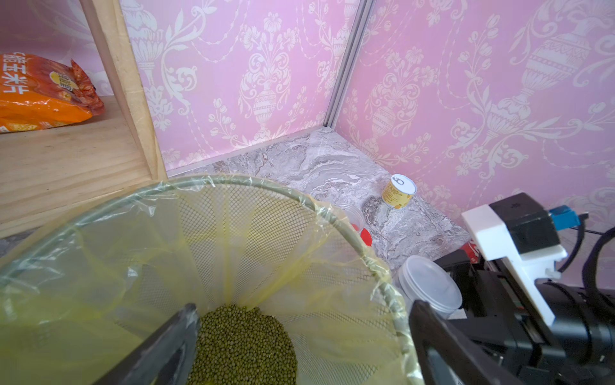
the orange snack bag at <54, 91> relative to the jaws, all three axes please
28.7 cm to the left, 7.0 cm up and 20.5 cm forward, relative to the hand.

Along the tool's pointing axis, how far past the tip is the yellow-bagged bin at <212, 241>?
Estimated 11.2 cm.

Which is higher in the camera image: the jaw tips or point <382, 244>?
Point <382, 244> is higher in the camera image.

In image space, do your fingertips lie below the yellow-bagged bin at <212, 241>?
Yes.

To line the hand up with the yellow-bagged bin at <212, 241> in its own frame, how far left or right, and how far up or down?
In the gripper frame, pointing the fingers straight at the yellow-bagged bin at <212, 241> calls for a shift of 9.5 cm to the left and 5.6 cm down.

